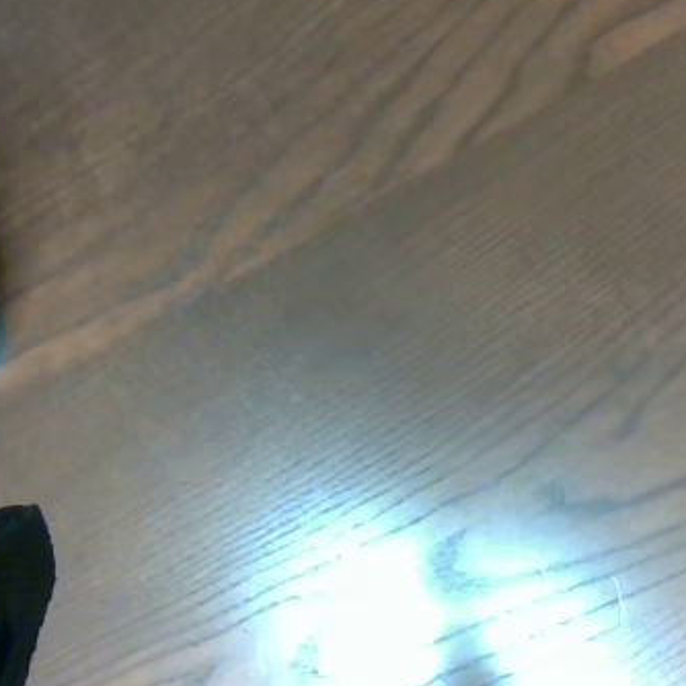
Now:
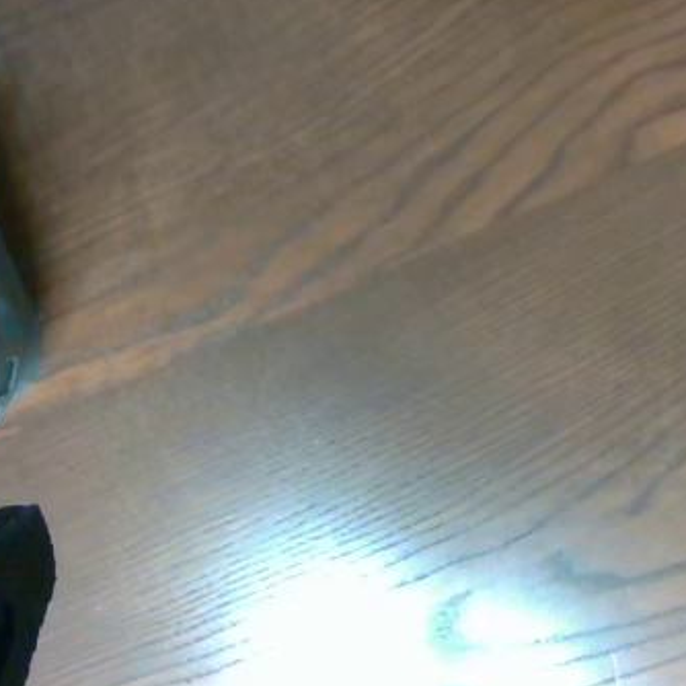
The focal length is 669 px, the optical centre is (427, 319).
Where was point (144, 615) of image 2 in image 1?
[144, 585]
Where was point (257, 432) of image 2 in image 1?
[235, 393]
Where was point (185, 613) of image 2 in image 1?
[184, 579]
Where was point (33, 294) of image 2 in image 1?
out of view
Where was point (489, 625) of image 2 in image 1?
[489, 561]
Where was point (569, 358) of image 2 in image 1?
[545, 286]
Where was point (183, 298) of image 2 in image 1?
[143, 264]
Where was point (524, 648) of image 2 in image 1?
[525, 579]
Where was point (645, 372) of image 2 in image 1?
[623, 294]
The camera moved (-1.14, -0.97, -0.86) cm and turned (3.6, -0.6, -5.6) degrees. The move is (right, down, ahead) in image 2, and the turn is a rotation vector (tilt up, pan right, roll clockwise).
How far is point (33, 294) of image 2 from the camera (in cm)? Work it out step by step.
Match in image 1: out of view, so can't triangulate
Depth: about 36.2 cm
